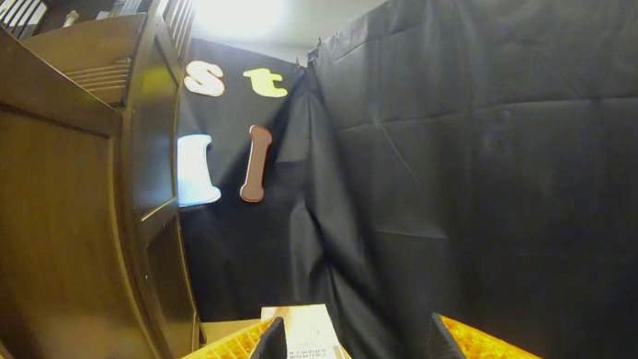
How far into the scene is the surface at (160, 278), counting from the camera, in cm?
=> 37.4
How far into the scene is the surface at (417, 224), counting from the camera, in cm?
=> 77.7
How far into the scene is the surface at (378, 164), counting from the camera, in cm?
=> 93.2
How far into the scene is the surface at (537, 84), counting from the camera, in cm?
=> 47.3
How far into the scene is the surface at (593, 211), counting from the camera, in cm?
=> 37.2
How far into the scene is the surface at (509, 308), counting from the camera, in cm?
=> 51.1
